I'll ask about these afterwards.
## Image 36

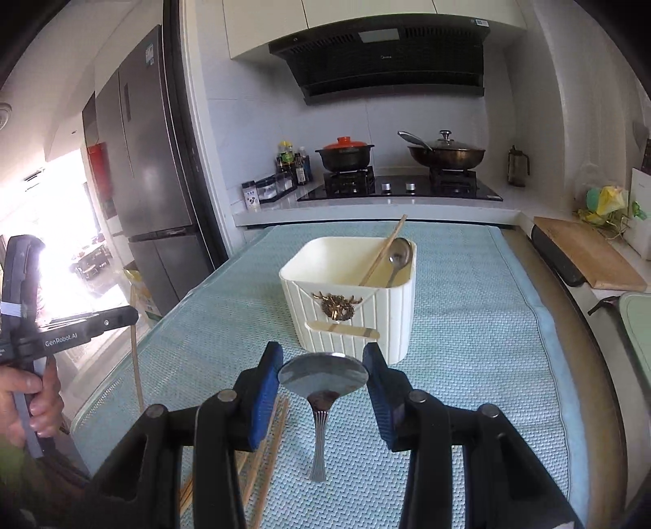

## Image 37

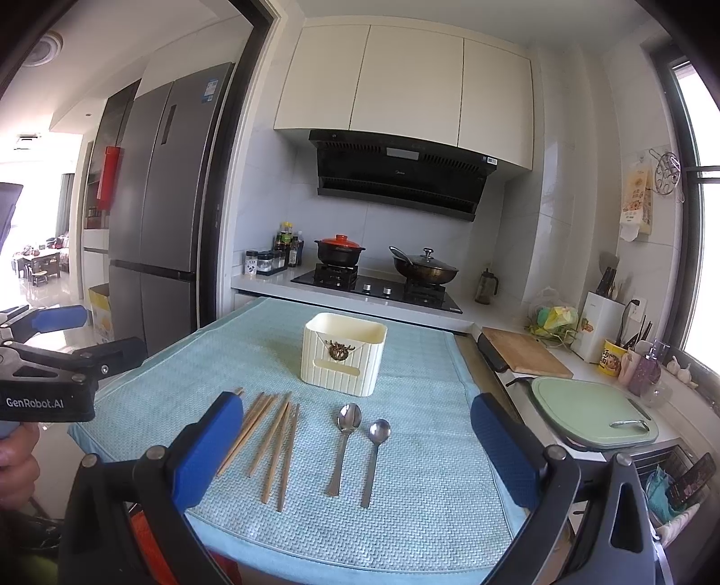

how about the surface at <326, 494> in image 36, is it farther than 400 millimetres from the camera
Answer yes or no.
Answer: no
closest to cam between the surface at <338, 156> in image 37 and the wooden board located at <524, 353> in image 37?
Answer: the wooden board located at <524, 353> in image 37
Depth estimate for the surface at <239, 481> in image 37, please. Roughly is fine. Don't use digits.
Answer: two hundred ninety-nine millimetres
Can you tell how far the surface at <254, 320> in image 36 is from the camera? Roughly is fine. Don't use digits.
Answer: four hundred forty-four millimetres
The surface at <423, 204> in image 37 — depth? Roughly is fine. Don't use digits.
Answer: one thousand three hundred seventy-six millimetres
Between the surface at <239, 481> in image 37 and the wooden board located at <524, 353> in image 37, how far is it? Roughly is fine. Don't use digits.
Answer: seven hundred sixty-seven millimetres
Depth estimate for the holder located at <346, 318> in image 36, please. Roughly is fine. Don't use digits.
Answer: two hundred eighty-five millimetres
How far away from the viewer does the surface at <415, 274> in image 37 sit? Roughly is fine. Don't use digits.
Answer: one thousand one hundred ninety-nine millimetres
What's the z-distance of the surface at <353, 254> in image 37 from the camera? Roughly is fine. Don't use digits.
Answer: one thousand two hundred ninety-two millimetres
